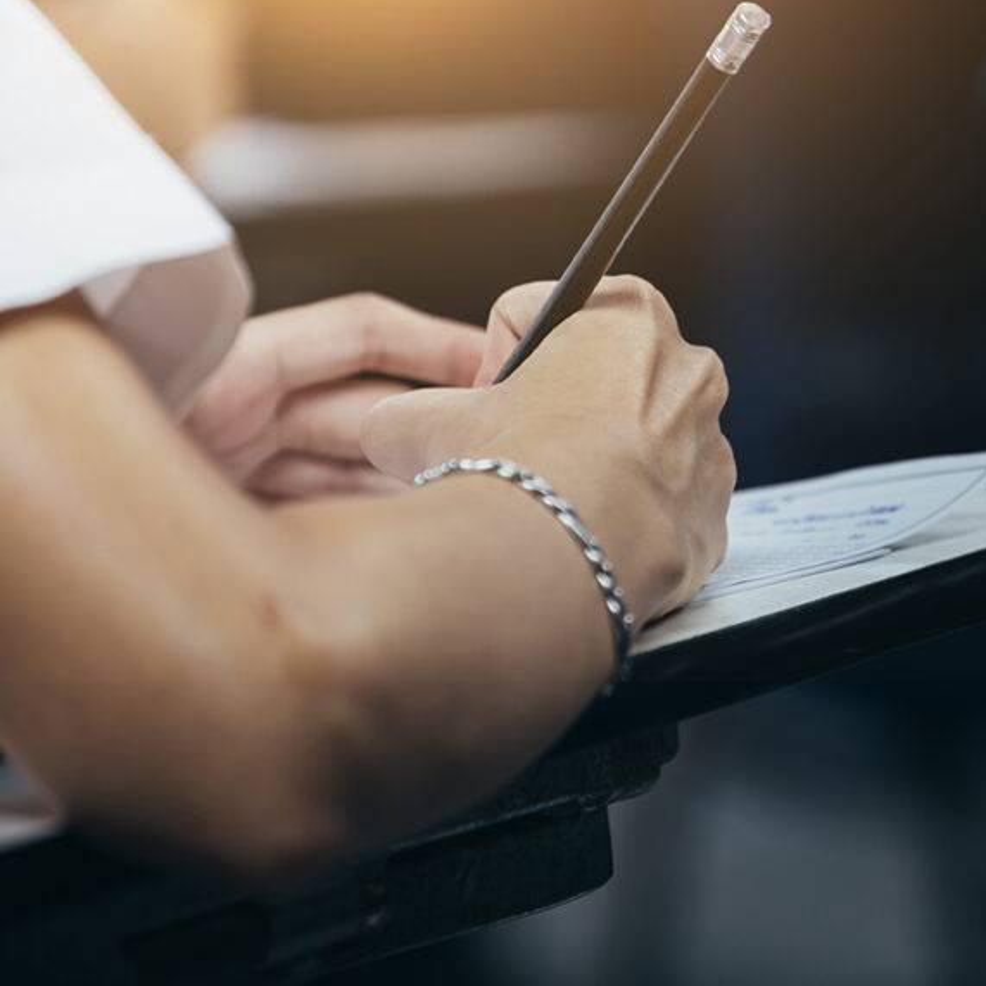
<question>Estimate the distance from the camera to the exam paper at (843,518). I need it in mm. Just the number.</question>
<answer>782</answer>
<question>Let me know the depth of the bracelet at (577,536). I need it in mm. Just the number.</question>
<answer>674</answer>
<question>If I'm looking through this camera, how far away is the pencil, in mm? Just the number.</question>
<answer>727</answer>
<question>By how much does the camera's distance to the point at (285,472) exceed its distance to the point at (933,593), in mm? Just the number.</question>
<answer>177</answer>
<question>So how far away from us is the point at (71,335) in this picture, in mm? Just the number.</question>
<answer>630</answer>
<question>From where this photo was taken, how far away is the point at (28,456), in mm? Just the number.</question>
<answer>612</answer>
